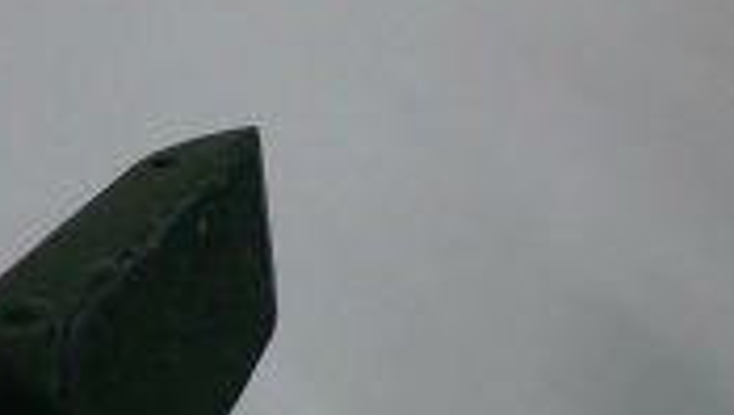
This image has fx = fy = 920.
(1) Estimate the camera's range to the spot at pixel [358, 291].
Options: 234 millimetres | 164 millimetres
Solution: 164 millimetres
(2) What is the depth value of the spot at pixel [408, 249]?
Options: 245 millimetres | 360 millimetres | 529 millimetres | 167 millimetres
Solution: 167 millimetres
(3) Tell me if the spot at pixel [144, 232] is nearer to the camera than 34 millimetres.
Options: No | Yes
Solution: No
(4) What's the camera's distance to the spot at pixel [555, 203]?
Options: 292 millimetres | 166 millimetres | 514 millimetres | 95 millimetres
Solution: 166 millimetres
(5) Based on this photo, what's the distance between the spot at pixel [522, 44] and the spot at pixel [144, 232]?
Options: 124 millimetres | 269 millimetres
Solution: 124 millimetres
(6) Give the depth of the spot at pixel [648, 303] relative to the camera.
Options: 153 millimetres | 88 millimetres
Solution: 153 millimetres
